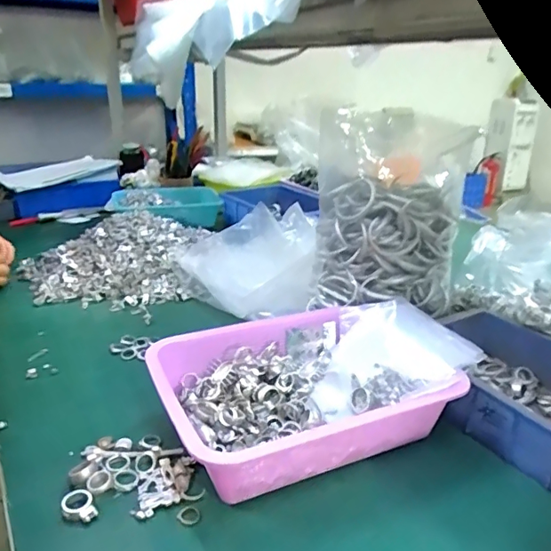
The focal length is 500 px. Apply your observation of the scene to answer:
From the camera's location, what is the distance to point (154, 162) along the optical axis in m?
1.384

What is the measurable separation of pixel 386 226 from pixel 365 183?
6.8 centimetres

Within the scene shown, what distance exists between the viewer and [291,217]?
3.329ft

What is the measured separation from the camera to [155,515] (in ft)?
1.445

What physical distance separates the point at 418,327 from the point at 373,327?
5.6 centimetres

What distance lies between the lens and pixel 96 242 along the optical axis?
3.117 feet

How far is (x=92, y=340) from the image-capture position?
2.400 feet

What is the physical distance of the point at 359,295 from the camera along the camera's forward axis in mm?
697

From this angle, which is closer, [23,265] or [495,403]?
[495,403]

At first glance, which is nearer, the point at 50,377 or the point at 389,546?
the point at 389,546

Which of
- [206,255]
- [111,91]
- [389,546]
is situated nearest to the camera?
[389,546]

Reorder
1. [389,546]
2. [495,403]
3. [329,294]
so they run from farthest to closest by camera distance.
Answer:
1. [329,294]
2. [495,403]
3. [389,546]

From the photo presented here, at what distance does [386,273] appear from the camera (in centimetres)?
69.2

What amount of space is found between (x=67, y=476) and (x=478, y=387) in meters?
0.420

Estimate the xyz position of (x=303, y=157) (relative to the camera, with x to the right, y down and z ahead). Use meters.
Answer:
(0.085, -0.360, 1.522)

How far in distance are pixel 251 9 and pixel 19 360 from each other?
1.977 feet

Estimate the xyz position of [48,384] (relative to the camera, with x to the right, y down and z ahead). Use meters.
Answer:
(-0.289, 0.138, 0.634)

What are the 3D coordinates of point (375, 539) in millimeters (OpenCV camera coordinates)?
(86, 227, 427)

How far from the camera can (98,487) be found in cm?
45.8

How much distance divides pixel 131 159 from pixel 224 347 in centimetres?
94.5

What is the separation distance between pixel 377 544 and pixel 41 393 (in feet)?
1.406

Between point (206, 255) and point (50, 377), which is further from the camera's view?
point (206, 255)

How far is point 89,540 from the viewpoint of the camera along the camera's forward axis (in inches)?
16.35
